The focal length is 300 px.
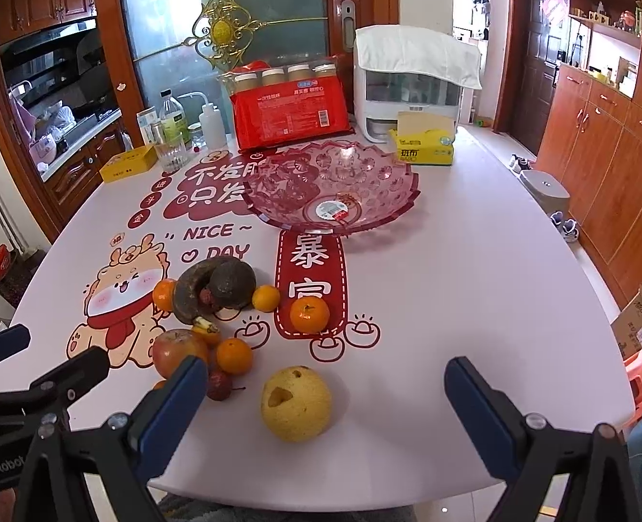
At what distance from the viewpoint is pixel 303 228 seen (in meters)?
0.38

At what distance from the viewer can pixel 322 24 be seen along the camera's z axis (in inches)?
24.41

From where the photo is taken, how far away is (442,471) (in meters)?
0.22

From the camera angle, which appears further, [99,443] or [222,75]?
[222,75]

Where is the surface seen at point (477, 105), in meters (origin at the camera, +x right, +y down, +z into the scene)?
(1.818, -1.847, 2.748)

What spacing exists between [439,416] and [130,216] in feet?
2.22

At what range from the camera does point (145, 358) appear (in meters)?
0.32

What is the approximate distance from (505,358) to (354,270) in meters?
0.23

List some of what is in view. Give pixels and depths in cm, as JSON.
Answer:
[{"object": "yellow pear", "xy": [296, 403], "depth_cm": 22.9}, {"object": "yellow tissue box", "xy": [424, 145], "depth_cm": 56.8}]

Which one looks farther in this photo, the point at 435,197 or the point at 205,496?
the point at 435,197

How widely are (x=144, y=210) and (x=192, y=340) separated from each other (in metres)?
0.43

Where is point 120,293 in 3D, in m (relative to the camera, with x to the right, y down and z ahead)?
(-0.329, 0.050, 0.399)

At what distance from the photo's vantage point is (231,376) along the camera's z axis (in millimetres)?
304

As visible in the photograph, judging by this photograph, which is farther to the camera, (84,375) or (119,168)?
(119,168)

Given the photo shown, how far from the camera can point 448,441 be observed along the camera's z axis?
0.778ft

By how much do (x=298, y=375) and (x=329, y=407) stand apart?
40 millimetres

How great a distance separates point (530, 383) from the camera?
264mm

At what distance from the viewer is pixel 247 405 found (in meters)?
0.28
